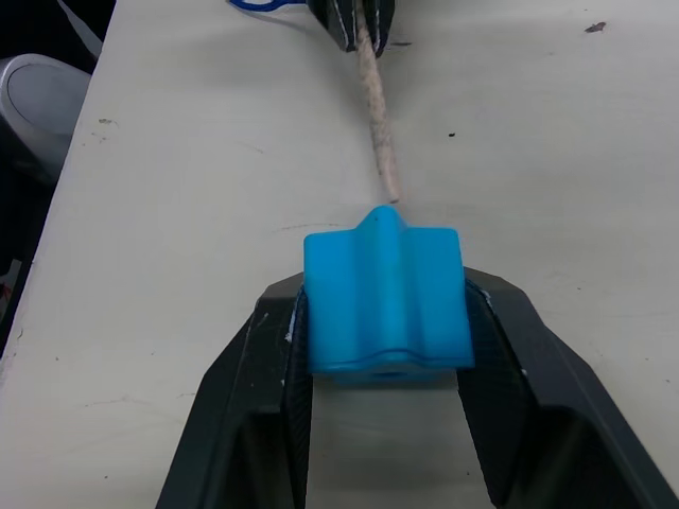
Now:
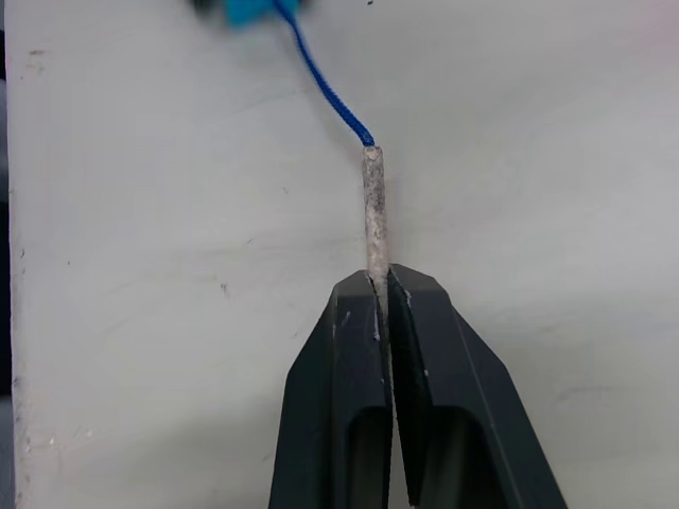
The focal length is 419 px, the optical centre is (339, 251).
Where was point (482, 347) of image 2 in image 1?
on the gripper
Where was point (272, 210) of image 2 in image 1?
hidden
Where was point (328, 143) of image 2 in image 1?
hidden
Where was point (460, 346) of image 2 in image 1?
on the gripper
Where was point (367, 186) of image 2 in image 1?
moved
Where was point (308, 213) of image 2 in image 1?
hidden
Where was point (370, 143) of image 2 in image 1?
moved
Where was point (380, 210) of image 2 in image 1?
moved
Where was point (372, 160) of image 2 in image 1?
moved
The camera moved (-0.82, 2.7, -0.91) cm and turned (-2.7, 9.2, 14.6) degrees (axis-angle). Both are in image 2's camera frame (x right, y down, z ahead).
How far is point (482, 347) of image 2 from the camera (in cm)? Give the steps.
In image 1: it moves with the camera, so can't triangulate
Estimated depth ≈ 7.0 cm
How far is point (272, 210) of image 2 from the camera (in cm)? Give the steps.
In image 1: hidden, so can't triangulate
Estimated depth ≈ 11.3 cm
